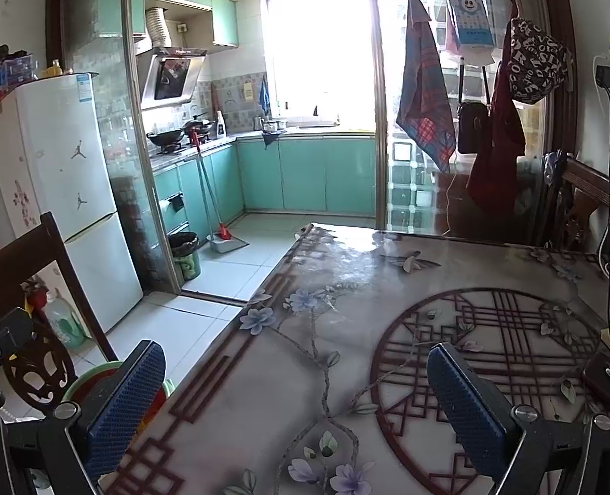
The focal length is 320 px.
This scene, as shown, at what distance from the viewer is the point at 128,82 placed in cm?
137.6

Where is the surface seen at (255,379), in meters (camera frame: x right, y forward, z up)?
(-0.066, 0.401, -0.177)

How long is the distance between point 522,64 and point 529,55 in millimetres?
49

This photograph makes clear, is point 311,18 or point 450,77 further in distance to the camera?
point 311,18

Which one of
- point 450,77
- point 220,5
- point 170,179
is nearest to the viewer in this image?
point 450,77

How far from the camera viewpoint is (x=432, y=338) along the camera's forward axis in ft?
1.46

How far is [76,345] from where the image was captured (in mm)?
1472

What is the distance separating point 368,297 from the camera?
551 mm

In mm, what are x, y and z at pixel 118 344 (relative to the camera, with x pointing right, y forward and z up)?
(-1031, 1501, -539)

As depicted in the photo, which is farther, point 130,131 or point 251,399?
point 130,131

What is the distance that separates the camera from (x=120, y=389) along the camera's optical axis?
0.255 feet

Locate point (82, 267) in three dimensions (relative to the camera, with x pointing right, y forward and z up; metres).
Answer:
(-1.195, 1.428, -0.104)

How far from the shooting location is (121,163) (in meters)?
1.66

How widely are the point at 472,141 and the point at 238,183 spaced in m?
2.34

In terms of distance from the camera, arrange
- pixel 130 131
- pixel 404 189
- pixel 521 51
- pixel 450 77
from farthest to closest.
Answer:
pixel 130 131 → pixel 404 189 → pixel 450 77 → pixel 521 51

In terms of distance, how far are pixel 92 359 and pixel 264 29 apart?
10.741ft

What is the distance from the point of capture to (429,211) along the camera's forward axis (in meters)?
1.27

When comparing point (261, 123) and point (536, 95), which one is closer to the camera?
point (536, 95)

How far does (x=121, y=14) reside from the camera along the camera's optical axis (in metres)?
1.18

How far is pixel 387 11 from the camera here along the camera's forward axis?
36.69 inches

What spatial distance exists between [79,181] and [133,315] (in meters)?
0.87

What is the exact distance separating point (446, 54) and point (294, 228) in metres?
1.99

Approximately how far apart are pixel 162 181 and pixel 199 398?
1955 mm
